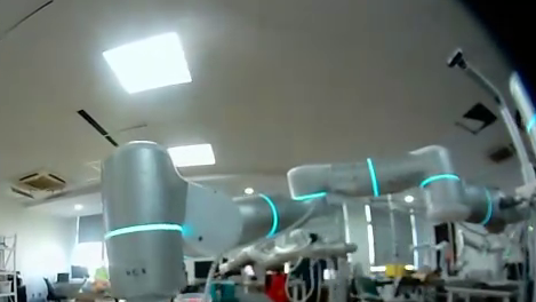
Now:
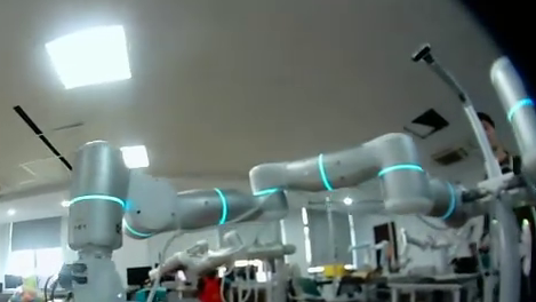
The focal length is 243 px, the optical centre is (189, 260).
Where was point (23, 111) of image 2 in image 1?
[87, 114]
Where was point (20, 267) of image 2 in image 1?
[86, 258]
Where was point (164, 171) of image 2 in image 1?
[227, 168]
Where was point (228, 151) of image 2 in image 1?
[291, 148]
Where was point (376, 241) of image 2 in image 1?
[436, 242]
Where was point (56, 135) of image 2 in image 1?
[122, 136]
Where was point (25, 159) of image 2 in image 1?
[92, 158]
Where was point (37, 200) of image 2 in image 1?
hidden
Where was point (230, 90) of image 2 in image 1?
[288, 90]
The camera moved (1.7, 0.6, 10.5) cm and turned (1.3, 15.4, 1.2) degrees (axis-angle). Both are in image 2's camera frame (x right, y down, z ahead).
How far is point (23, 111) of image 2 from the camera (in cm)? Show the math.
In image 1: (87, 114)
Lens distortion: too large to triangulate
Depth ≈ 160.4 cm
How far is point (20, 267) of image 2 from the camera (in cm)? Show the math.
In image 1: (86, 258)
Lens distortion: too large to triangulate
Depth ≈ 442.3 cm
